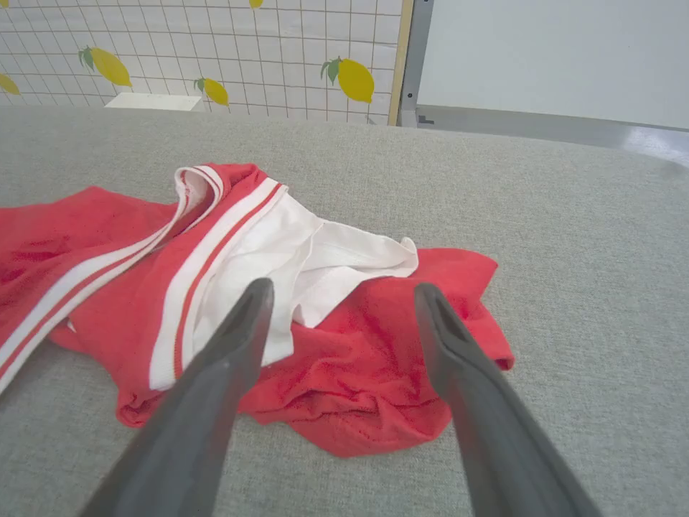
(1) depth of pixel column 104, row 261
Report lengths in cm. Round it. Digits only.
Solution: 17
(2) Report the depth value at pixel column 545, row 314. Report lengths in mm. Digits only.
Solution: 202
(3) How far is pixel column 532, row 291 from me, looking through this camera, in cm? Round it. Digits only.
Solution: 21
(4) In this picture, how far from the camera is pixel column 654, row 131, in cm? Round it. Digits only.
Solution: 98
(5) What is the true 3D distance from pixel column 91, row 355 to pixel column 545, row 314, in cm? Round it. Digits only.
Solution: 23
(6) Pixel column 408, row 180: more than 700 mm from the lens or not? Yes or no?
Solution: No.
